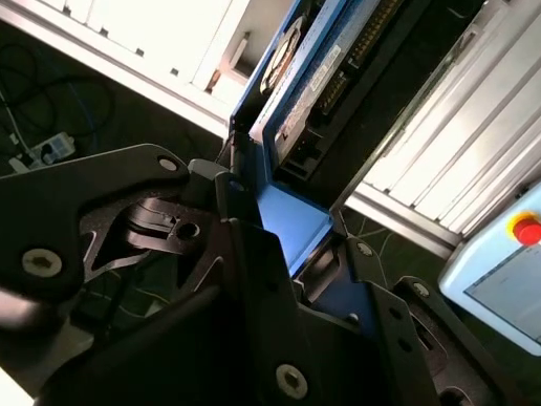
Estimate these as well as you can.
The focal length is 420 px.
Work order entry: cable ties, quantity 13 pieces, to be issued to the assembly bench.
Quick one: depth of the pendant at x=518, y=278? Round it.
~0.52 meters.
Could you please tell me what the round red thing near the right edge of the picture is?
A red push button
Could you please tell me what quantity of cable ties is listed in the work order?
13 pieces
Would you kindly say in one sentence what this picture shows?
The picture shows a black robotic gripper with its jaws at a blue part of an electronic unit, among light metal frames.
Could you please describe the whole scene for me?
A black robotic gripper fills the lower part of the view, with its jaws close to a blue piece attached to a dark electronic unit with a blue frame. Pale ribbed metal structures stand on both sides above a dark floor, with some cables at the left. At the right edge is part of a light blue device with a screen and a red button.
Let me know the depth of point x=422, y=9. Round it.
~0.11 meters.
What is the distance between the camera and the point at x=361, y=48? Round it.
~0.12 meters.
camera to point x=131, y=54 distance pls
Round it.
~0.42 meters.
